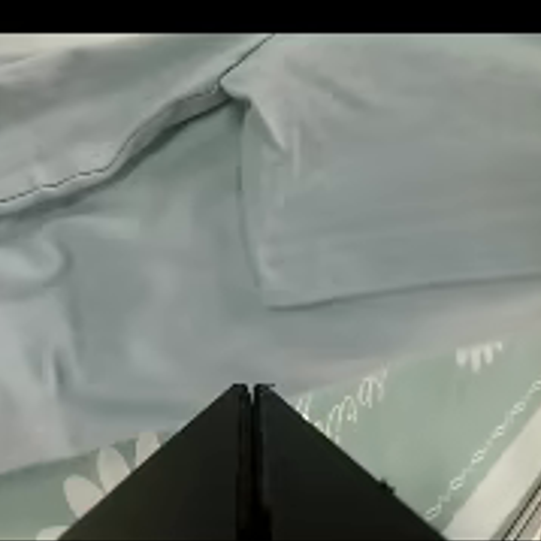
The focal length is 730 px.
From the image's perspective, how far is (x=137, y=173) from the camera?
1.063 ft

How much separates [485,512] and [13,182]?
1.358 feet

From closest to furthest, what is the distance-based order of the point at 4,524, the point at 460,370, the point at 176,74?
the point at 4,524
the point at 176,74
the point at 460,370

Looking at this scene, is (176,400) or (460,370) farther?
(460,370)

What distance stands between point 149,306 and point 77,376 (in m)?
0.046

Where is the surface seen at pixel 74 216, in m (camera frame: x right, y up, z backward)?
(-0.081, 0.022, -0.299)

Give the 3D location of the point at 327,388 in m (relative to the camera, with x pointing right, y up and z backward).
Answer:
(0.032, -0.066, -0.407)

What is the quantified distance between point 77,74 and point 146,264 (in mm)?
85

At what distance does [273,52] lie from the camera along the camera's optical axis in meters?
0.388

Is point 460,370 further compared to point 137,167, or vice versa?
point 460,370

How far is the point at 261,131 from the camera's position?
382 mm

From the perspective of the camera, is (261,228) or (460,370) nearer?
(261,228)

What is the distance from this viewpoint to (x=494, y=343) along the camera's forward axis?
1.811 feet

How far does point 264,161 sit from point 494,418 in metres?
0.289

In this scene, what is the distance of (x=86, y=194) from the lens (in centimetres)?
30.4

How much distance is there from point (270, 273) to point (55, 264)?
4.78 inches

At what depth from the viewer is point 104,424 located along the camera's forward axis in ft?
0.982

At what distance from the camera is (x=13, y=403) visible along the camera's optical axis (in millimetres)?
272

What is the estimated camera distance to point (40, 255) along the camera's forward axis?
28.5 cm

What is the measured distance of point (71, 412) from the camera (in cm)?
28.9

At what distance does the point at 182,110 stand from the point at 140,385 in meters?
0.130

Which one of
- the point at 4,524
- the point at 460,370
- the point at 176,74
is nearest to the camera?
the point at 4,524

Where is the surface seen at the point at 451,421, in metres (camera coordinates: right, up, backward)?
(0.125, -0.104, -0.499)
